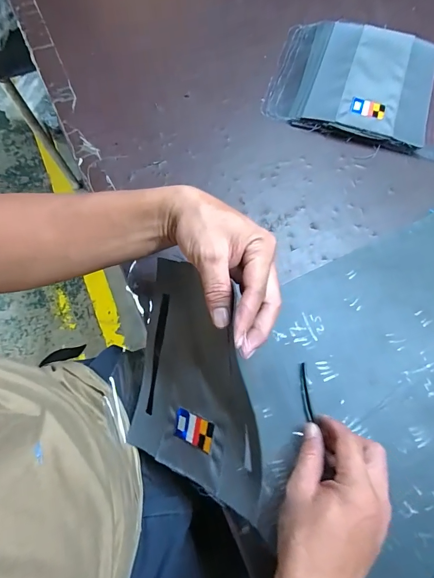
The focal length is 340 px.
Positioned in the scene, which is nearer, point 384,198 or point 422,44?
point 384,198

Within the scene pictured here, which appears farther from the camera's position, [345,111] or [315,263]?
[345,111]

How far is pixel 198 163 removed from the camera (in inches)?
18.95

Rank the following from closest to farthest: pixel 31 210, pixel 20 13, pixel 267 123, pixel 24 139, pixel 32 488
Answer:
pixel 32 488 < pixel 31 210 < pixel 267 123 < pixel 20 13 < pixel 24 139

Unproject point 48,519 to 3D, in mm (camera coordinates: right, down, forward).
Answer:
(-120, 164, 253)

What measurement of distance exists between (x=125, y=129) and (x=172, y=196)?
0.910ft

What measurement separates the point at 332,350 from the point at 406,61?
481mm

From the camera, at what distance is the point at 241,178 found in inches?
18.58

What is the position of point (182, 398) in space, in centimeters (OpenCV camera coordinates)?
(-3.6, 11.6, 36.8)

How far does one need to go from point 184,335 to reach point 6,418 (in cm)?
17.2

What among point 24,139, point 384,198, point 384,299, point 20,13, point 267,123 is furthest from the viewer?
point 24,139

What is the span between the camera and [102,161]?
49.0 cm

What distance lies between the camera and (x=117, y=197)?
1.045ft

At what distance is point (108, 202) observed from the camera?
0.318 m

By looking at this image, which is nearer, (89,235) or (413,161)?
(89,235)

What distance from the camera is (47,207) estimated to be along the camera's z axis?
32.3 cm

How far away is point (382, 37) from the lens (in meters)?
0.526

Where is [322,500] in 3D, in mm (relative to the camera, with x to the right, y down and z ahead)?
(84, 165, 272)

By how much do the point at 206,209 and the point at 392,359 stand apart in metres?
0.269

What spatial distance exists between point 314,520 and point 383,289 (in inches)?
10.41

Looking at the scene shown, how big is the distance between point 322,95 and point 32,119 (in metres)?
0.992

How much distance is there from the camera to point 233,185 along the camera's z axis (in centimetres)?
47.0

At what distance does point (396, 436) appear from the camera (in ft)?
1.162
